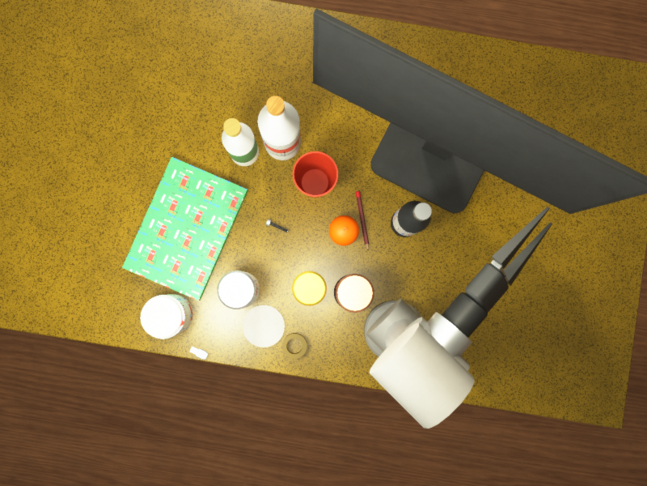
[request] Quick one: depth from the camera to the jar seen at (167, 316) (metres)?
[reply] 1.29 m
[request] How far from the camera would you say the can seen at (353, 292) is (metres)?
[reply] 1.31 m
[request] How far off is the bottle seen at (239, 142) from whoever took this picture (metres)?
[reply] 1.26 m
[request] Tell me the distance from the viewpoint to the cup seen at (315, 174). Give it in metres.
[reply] 1.43 m
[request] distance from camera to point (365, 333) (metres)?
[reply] 1.39 m
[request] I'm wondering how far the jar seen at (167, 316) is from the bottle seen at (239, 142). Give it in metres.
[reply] 0.35 m
